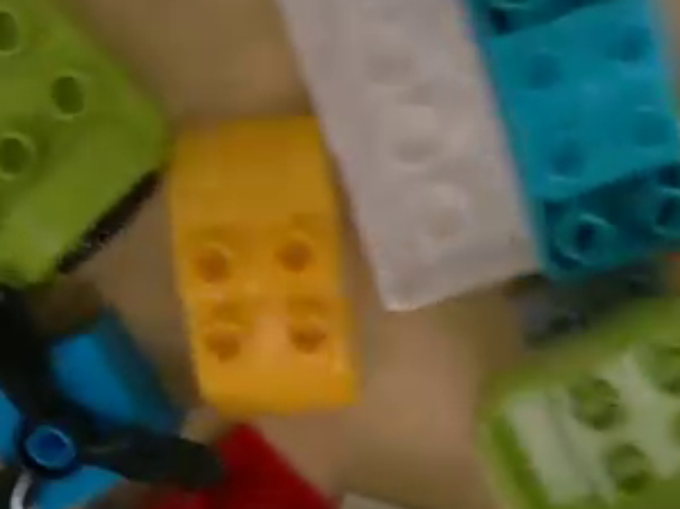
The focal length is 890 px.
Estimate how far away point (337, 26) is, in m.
0.173
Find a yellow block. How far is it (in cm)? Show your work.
Location: (260, 264)
Opposite edges: (242, 121), (279, 414)
Apparent size = √((279 − 242)² + (414 − 121)²) = 295 px
True size ≈ 6.2 cm
Depth = focal length × true size / apparent size = 890 × 6.2 / 295 = 18.7 cm
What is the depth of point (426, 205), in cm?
18.1
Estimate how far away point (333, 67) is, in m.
0.175
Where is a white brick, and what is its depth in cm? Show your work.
Location: (385, 35)
Opposite edges: (300, 77), (465, 18)
Apparent size = √((465 − 300)² + (77 − 18)²) = 175 px
True size ≈ 3.4 cm
Depth = focal length × true size / apparent size = 890 × 3.4 / 175 = 17.3 cm
